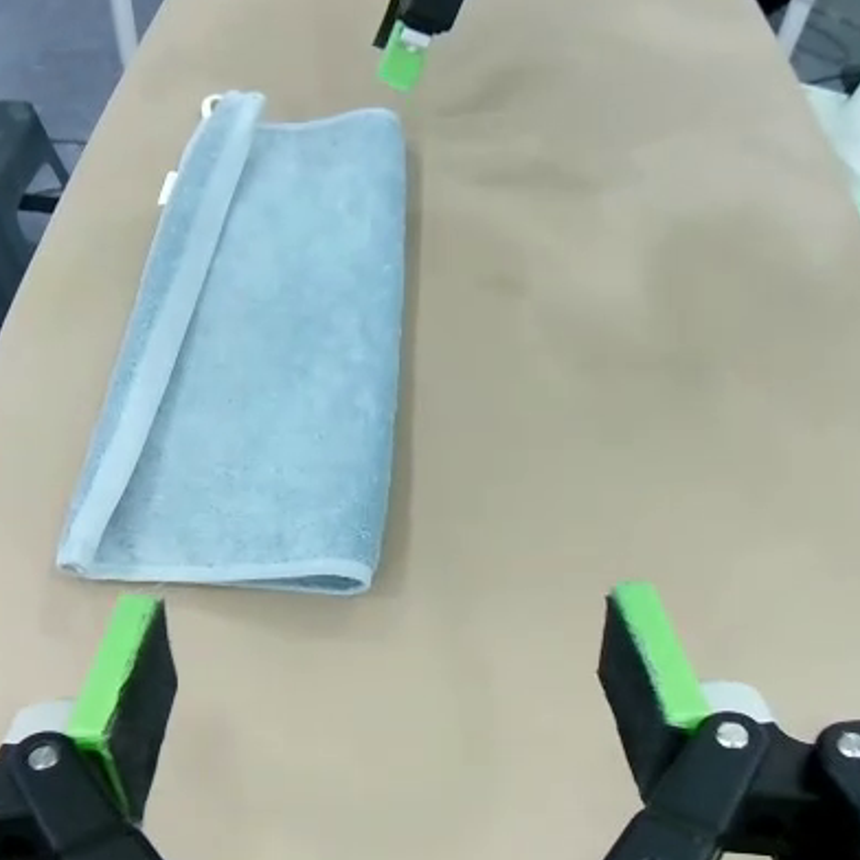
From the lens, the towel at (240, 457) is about 40.5 cm away.
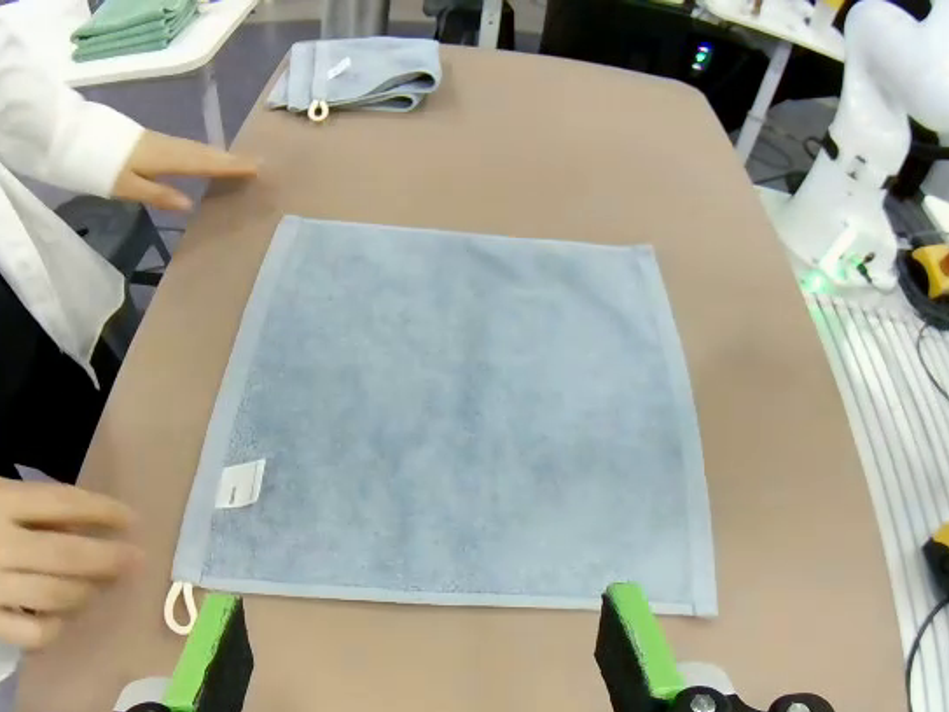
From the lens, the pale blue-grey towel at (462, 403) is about 44.5 cm away.
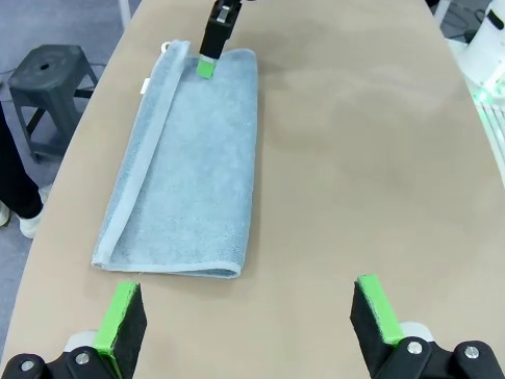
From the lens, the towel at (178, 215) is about 40.4 cm away.
